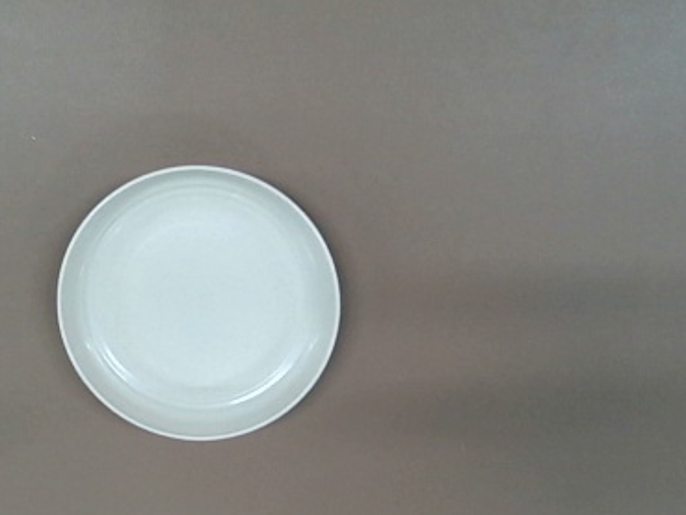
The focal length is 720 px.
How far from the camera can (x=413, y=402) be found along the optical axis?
55.1 cm

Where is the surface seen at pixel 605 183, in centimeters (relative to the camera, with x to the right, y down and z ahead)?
(18.2, -5.1, 54.0)

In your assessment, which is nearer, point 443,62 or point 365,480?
point 443,62

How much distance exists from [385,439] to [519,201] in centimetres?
20.2

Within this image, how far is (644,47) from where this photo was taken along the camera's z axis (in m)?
0.527

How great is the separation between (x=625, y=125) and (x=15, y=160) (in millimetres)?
426

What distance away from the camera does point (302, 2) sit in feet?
1.628

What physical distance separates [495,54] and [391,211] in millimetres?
124

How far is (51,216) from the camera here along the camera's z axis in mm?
499

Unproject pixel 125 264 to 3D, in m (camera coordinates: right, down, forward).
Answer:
(-0.156, 0.005, 0.503)

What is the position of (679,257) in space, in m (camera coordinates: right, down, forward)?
(0.240, 0.002, 0.554)

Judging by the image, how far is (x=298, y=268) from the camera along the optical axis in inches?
20.29

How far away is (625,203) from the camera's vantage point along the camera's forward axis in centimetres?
54.3

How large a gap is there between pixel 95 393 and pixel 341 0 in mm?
320

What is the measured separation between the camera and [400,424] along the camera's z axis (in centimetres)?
55.3

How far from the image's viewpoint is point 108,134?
495 mm

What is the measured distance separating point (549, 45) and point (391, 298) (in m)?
0.201

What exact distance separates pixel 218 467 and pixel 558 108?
1.180 ft

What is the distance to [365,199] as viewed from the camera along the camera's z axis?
20.57 inches

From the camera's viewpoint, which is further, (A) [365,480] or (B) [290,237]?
(A) [365,480]

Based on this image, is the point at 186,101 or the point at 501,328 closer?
the point at 186,101
